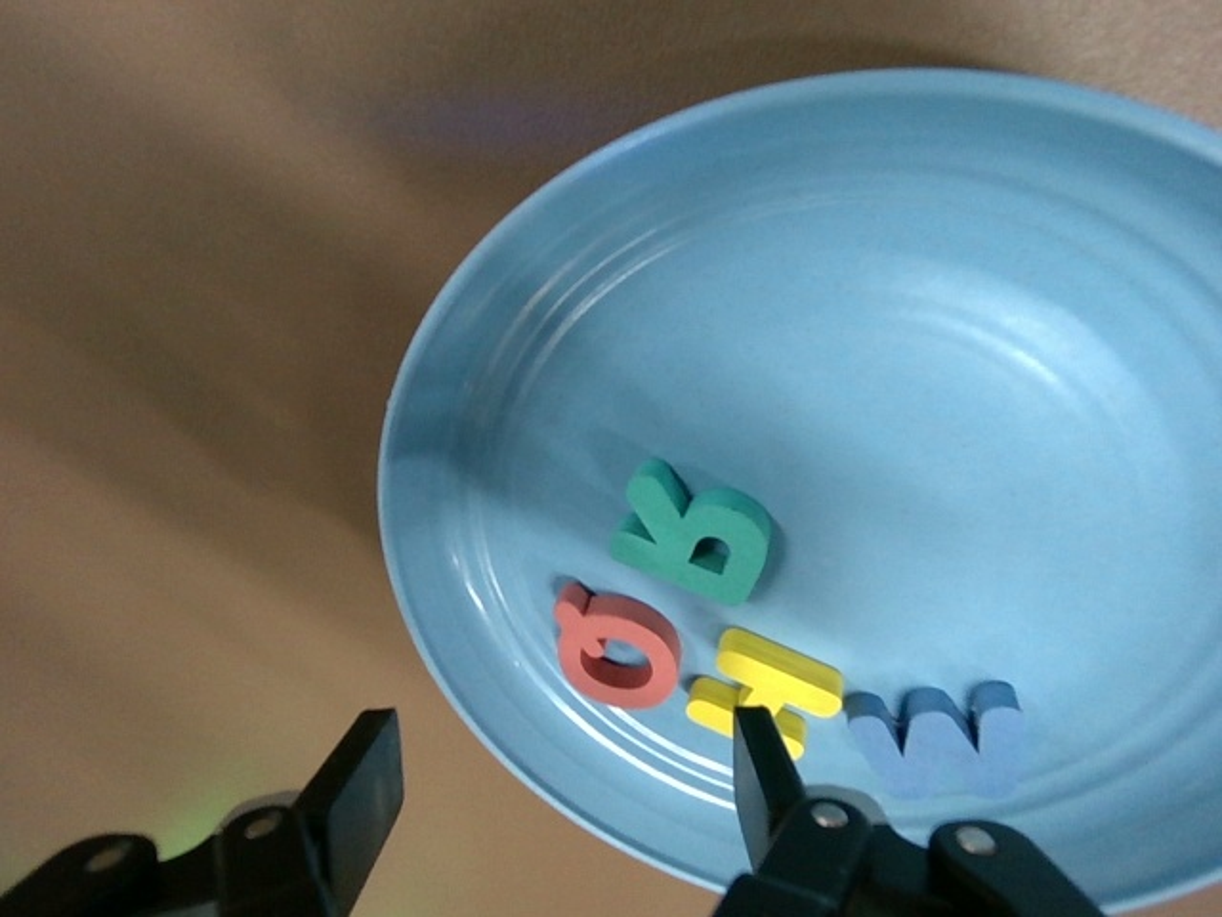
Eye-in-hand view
From the middle of the image, which direction, left or right, should a sideways sweep go so that it reaches the border having never met the blue plate at x=905, y=306?
=> left
Hooking the blue plate at x=905, y=306 and towing it leftward across the picture would take it which way, toward the centre or away from the centre?
=> toward the centre
